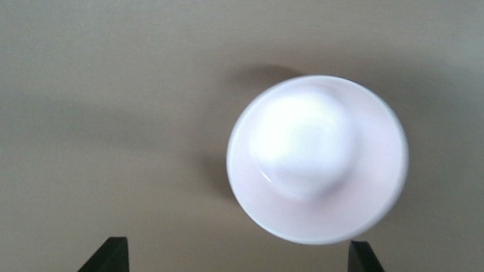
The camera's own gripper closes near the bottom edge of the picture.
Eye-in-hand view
How far ahead of the fingertips, along the gripper's axis, is the pink bowl at (317, 157)? About 5.2 in.
Relative to where the hand is now, is the pink bowl at (317, 157) left or right? Right.
Does the hand have to go higher or lower in its camera image to point at the pink bowl at (317, 157)? Up.
